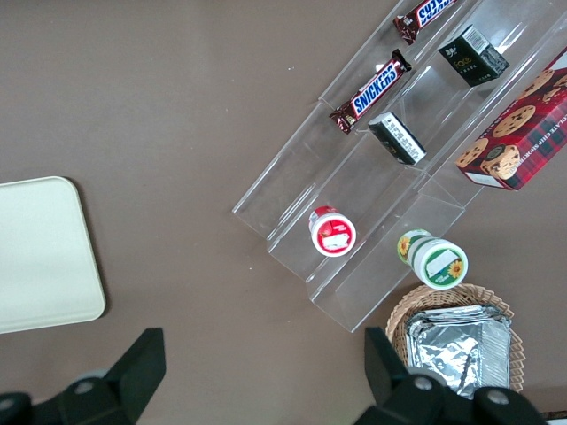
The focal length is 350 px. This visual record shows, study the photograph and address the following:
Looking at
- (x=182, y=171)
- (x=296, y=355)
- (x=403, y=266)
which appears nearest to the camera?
(x=403, y=266)

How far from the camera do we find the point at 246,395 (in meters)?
0.66

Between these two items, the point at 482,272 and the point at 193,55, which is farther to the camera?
the point at 482,272

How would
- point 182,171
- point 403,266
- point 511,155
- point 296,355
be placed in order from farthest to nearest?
1. point 296,355
2. point 182,171
3. point 403,266
4. point 511,155

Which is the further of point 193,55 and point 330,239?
point 193,55

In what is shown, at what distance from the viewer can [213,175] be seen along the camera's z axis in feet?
1.92

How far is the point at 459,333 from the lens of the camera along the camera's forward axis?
587 millimetres

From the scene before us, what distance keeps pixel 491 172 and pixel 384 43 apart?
29.6cm

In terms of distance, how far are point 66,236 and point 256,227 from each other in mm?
316

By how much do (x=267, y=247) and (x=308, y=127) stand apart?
0.21m

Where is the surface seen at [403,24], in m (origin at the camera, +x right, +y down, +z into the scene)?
(0.165, -0.269, 0.511)

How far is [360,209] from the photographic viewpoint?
59.9cm

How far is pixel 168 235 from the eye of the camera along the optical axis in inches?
23.60

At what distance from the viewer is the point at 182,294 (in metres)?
0.62

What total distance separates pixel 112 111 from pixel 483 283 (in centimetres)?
69.4

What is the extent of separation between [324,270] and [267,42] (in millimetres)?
366

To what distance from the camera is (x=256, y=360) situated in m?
0.65

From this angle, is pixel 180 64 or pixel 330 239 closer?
pixel 330 239

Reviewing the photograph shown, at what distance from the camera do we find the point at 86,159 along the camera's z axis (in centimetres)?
57.2

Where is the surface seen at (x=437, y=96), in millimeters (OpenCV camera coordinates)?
(238, -182, 567)

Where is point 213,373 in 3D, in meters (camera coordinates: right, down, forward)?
(-0.139, 0.299, 0.646)

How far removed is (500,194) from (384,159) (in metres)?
0.21

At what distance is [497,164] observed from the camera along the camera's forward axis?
36.1 centimetres
